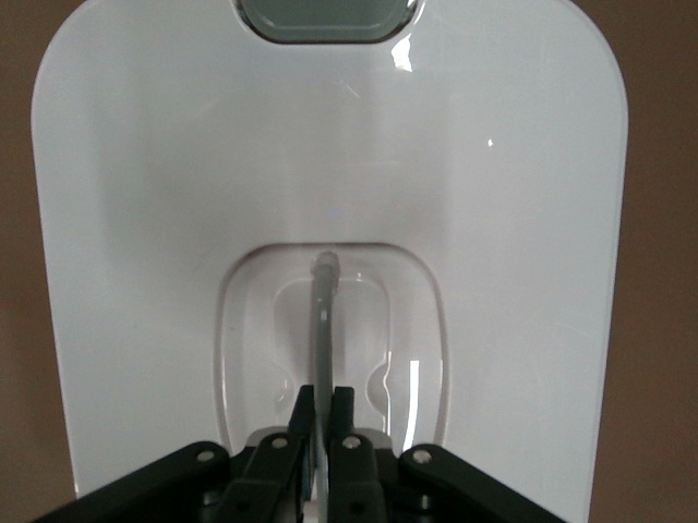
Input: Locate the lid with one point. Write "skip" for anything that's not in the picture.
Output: (x=142, y=219)
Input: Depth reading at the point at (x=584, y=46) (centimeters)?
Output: 15 cm
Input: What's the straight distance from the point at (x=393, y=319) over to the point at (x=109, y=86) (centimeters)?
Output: 14 cm
